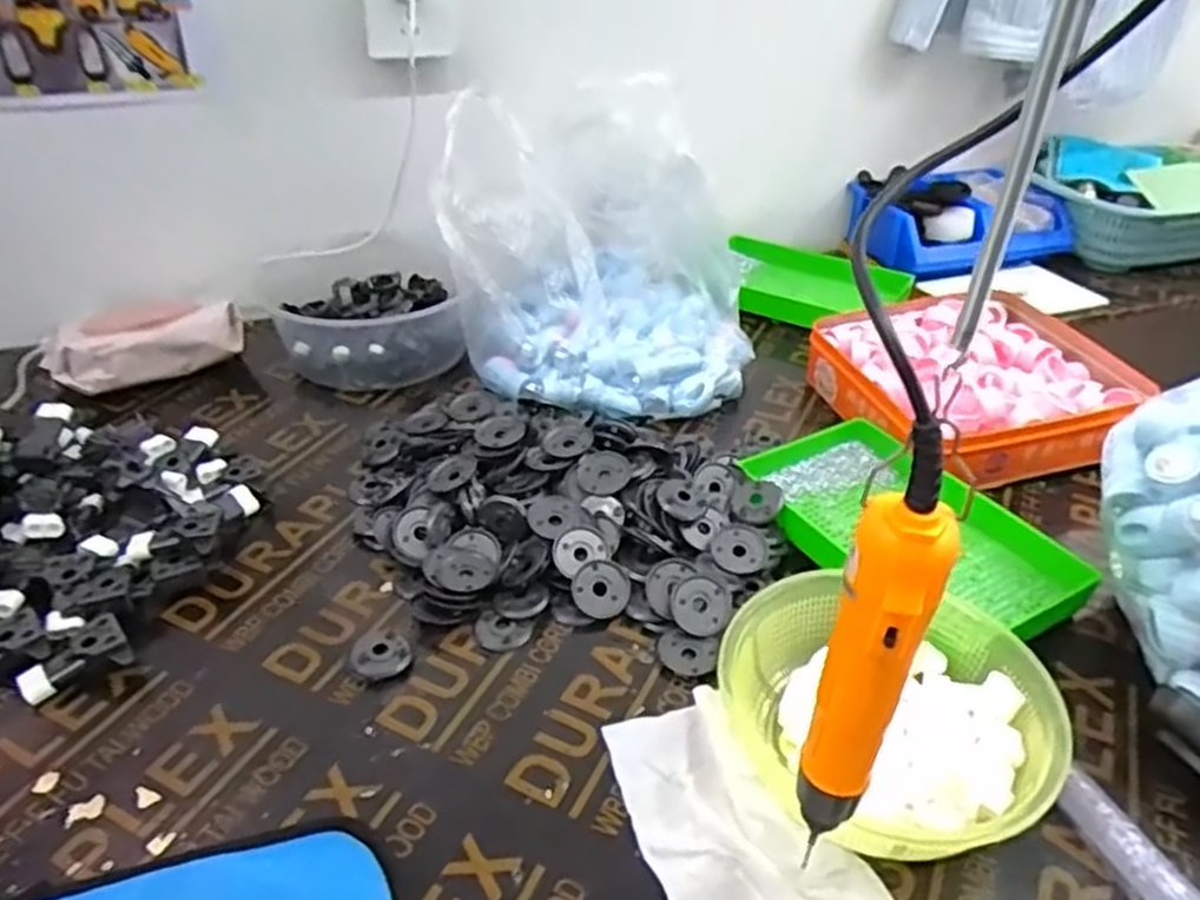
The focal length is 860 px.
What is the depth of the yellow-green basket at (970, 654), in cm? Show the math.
Endpoints: (725, 715), (1068, 715)
Real size ≈ 21.0 cm
Size in the image = 1068 - 725 = 343 px
Distance from the camera = focal length * real size / size in the image = 860 * 21.0 / 343 = 52.7 cm
